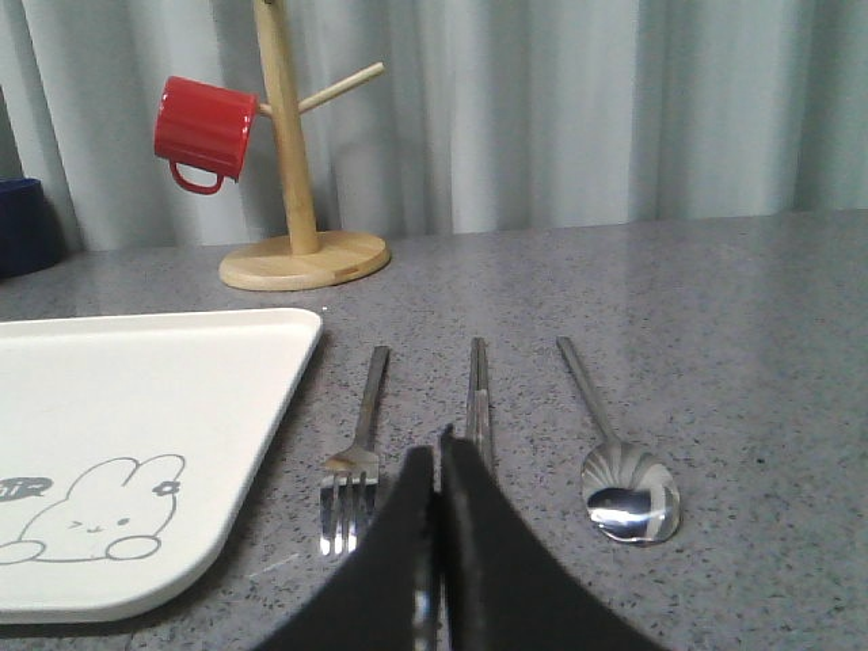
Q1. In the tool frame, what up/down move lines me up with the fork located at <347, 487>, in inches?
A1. The gripper should go 3.5 in down.

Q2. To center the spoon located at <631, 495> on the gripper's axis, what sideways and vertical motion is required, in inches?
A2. Shift 2.9 in right and 3.5 in down.

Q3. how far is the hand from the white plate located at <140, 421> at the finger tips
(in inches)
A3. I'd put it at 11.2 in.

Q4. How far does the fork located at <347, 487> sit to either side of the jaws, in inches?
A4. Looks like 1.4 in left.

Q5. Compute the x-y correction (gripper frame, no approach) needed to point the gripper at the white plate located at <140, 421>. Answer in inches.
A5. You'd move 6.2 in left and 4.2 in down.

